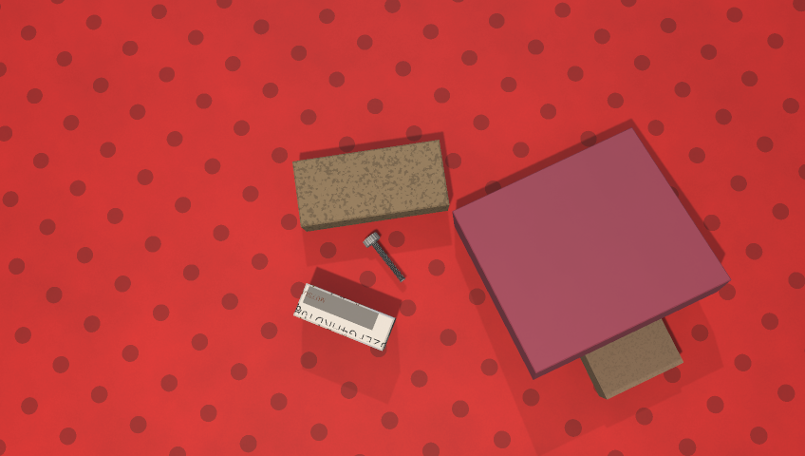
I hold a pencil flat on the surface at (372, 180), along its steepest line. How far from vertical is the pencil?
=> roughly 90°
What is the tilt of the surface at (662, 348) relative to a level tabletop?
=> roughly 0°
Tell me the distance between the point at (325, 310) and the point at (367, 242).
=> roughly 4.9 centimetres
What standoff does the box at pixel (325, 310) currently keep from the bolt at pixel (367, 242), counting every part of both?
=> roughly 1.9 centimetres
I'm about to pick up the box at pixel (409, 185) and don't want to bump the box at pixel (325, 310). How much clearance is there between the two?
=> roughly 3.1 centimetres
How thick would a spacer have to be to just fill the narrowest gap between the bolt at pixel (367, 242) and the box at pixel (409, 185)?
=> roughly 0.7 centimetres
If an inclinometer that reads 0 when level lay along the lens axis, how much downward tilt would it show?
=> roughly 83°
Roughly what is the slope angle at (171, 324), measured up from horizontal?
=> roughly 0°
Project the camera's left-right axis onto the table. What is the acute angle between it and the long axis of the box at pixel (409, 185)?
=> roughly 8°
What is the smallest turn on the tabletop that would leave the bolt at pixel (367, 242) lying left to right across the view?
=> roughly 52°
